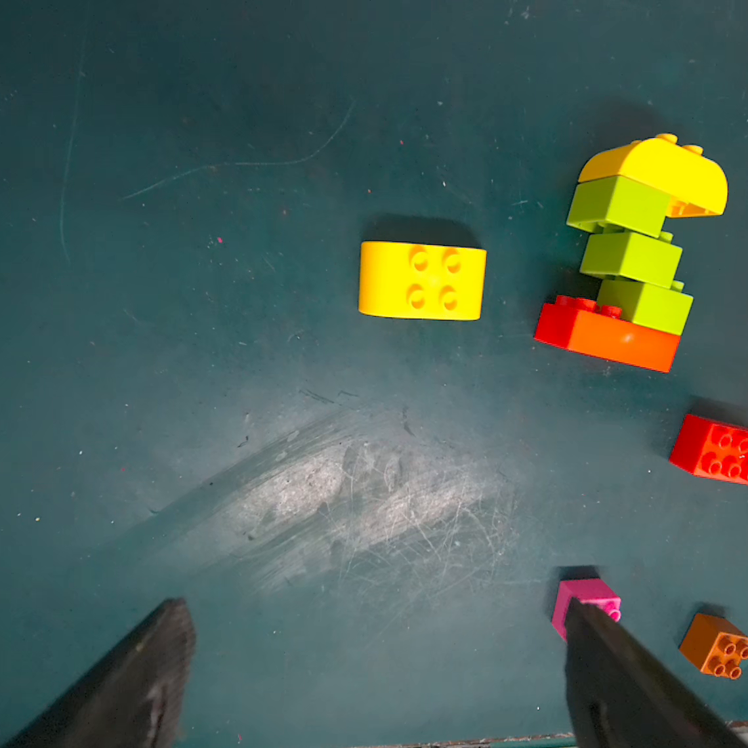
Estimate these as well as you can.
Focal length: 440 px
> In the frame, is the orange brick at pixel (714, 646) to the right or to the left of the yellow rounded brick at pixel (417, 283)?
right
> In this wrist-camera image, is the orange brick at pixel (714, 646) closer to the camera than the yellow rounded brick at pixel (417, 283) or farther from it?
farther
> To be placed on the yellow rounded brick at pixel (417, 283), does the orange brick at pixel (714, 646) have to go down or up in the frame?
up
